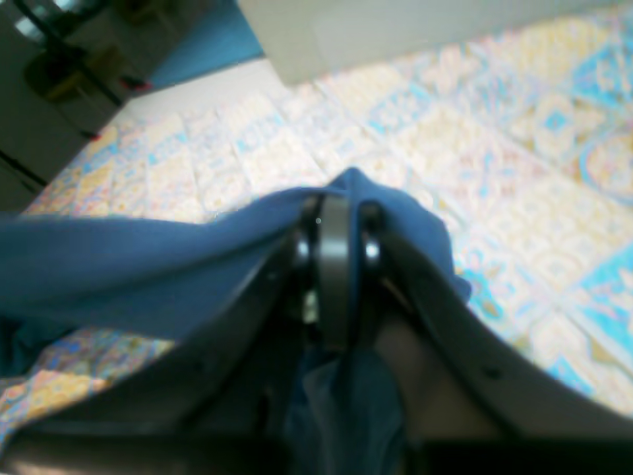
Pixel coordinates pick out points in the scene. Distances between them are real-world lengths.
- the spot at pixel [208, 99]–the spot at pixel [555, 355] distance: 766 millimeters
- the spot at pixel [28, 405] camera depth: 447 millimeters
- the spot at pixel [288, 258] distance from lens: 91 millimeters
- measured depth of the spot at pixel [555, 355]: 240 millimeters
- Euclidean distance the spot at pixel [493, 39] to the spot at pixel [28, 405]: 745 millimeters
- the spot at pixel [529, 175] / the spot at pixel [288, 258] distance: 327 millimeters
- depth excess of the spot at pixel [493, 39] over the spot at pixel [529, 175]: 143 millimeters
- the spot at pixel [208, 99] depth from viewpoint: 780 millimeters
